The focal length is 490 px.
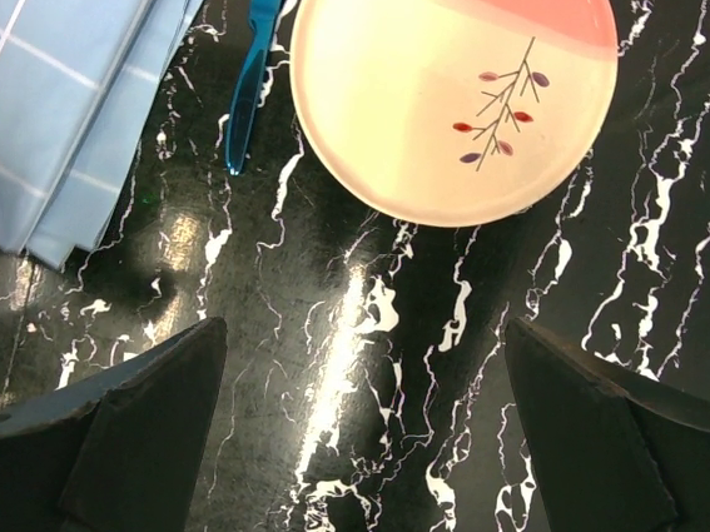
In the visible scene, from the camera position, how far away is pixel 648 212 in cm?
32.6

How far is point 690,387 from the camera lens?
0.33 meters

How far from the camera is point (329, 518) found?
36.5 centimetres

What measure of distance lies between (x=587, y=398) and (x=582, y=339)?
27.1cm

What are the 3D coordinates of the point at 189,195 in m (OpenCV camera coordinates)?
(-0.117, -0.050, 0.349)

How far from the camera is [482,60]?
1.042ft

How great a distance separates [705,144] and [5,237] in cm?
48.9

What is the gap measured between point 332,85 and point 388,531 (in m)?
0.32

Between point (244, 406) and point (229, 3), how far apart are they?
284 millimetres

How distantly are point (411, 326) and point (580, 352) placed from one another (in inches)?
9.32

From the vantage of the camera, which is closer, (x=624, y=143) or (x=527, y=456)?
(x=624, y=143)

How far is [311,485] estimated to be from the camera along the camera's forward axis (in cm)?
36.4

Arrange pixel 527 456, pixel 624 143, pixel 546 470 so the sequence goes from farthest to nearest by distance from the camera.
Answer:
pixel 527 456 → pixel 624 143 → pixel 546 470

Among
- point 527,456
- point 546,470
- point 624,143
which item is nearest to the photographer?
point 546,470

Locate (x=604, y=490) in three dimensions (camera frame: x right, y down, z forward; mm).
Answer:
(45, 41, 87)

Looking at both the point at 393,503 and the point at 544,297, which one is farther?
the point at 393,503

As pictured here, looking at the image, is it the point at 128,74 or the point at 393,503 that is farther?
the point at 393,503

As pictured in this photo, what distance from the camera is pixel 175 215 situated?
0.35 metres

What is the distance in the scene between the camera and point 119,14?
0.33 metres

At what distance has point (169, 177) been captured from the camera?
349 mm

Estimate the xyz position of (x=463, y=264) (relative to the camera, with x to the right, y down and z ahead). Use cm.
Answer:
(7.6, -0.1, 33.9)

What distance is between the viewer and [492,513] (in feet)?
1.16

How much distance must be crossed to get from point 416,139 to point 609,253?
0.504 feet
